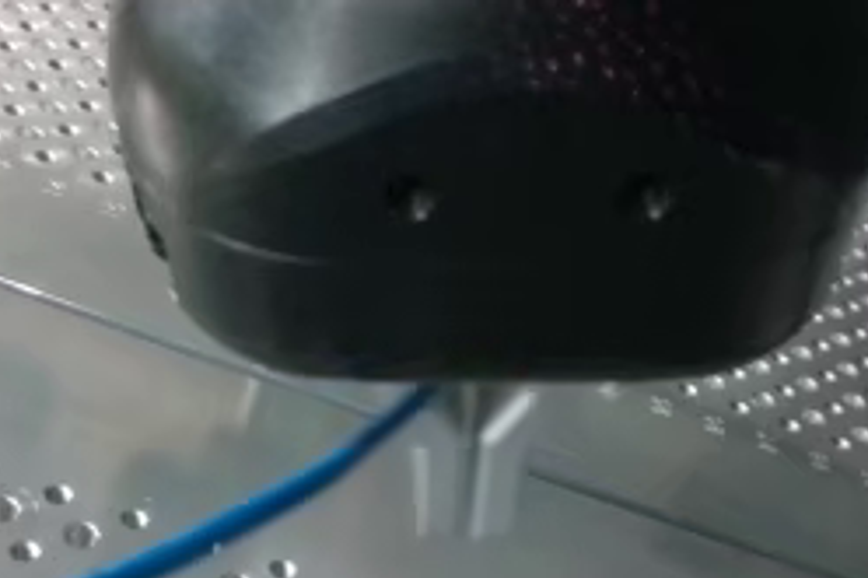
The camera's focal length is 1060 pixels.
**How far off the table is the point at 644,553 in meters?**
0.000

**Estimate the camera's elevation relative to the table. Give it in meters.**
0.220

